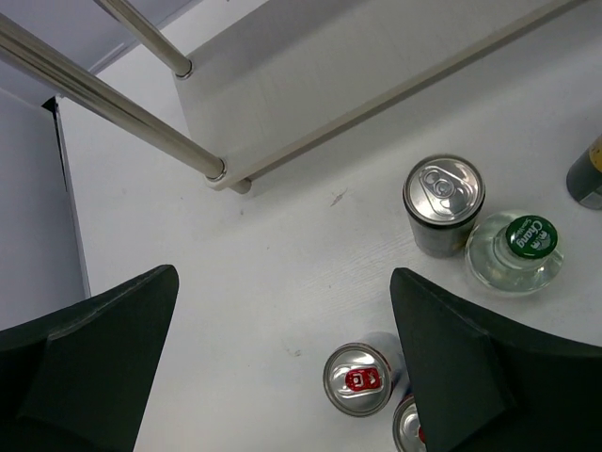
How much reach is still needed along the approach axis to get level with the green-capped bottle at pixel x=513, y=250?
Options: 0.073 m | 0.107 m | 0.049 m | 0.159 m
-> 0.049 m
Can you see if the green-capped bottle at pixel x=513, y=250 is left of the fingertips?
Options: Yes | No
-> No
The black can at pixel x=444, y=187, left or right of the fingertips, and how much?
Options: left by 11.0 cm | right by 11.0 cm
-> right by 11.0 cm
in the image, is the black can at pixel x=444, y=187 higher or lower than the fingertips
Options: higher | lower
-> higher
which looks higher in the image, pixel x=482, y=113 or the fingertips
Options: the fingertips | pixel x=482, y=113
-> pixel x=482, y=113
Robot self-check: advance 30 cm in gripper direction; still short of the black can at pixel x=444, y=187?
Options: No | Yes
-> No
